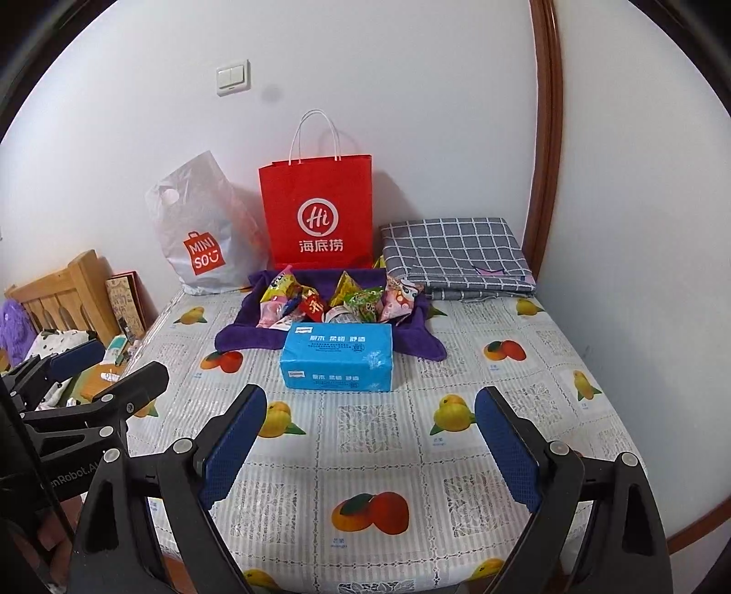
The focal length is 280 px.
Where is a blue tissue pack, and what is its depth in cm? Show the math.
Pixel: (343, 357)
Edge pixels: (281, 356), (392, 357)
Size in the image = √((392 − 281)² + (357 − 356)²) = 111 px
Actual size ≈ 15.2 cm
Depth = focal length × actual size / size in the image = 280 × 15.2 / 111 = 38.3 cm
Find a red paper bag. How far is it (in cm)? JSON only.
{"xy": [318, 203], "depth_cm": 53.1}
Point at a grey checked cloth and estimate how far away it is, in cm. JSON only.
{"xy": [460, 258], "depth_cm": 61.6}
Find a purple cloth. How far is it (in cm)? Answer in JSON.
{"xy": [412, 339], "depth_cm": 44.3}
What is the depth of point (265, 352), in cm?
45.4
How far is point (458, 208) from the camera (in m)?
0.68
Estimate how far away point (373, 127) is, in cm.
55.9
